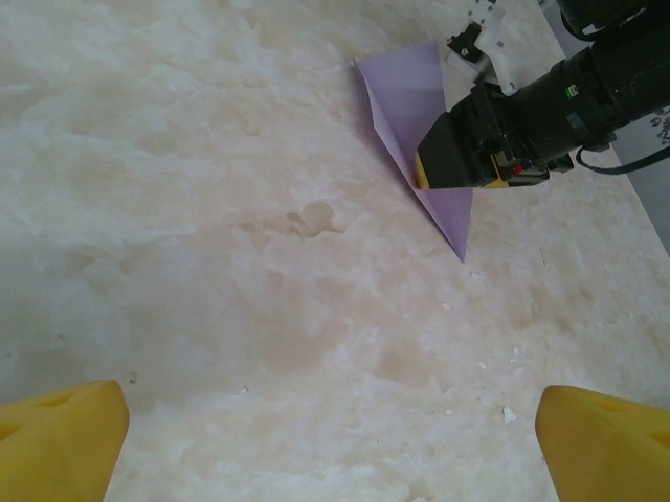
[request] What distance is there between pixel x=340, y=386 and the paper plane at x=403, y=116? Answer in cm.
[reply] 25.8 cm.
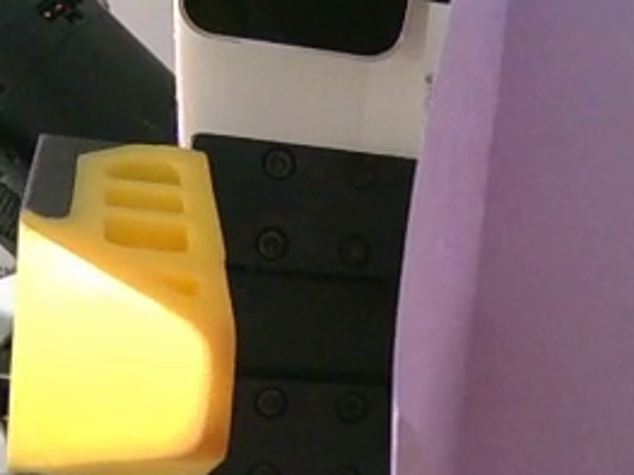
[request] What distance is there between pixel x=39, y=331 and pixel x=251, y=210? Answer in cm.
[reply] 6.9 cm.
